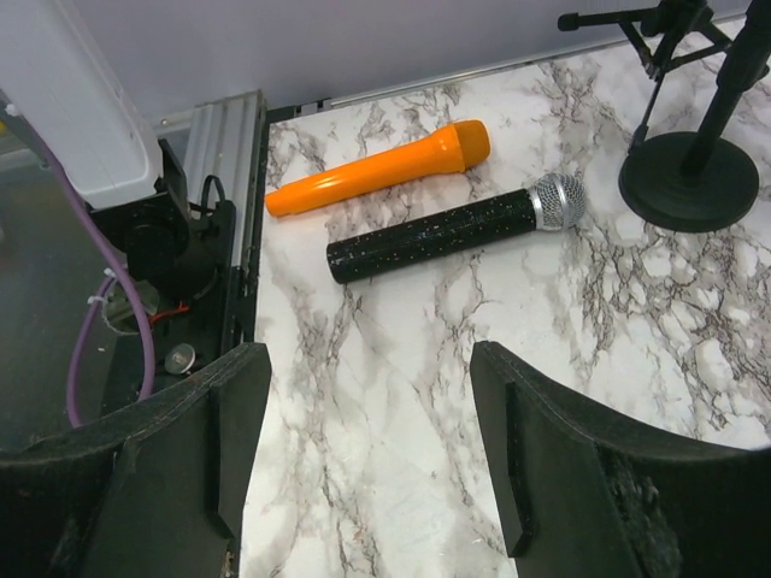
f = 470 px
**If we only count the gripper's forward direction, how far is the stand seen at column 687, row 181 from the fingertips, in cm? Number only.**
26

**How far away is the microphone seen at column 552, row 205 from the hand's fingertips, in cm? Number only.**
30

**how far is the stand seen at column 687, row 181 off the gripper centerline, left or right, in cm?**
right 27

